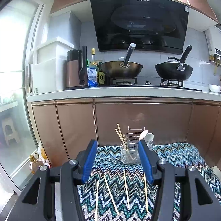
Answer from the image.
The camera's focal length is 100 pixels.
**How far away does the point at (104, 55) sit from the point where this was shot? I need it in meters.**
~1.013m.

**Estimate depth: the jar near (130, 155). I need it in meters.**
~0.424m.

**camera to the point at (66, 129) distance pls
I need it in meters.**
~0.633m.

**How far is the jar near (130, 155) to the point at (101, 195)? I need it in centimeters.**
~21.5cm.

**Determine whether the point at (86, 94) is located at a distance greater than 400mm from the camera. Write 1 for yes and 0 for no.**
1

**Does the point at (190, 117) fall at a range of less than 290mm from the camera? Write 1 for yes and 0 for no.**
0

